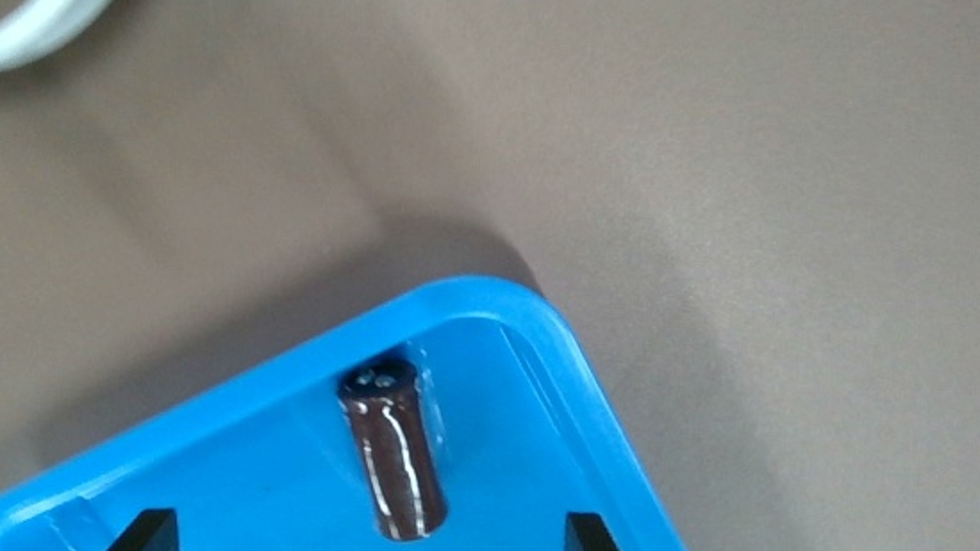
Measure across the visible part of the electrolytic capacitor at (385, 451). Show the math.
Real size ≈ 2.4 cm
Opposite edges: (362, 459), (427, 439)
Size in pixels = sqrt((427 - 362)^2 + (459 - 439)^2) = 68 px
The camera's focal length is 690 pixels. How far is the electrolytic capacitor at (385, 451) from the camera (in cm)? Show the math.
Depth = focal length * real size / size in pixels = 690 * 2.4 / 68 = 24.4 cm
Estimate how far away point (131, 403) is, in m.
0.279
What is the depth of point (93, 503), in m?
0.295
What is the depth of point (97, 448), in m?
0.254
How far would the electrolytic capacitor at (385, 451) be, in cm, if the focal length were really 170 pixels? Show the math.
Depth = focal length * real size / size in pixels = 170 * 2.4 / 68 = 6.0 cm
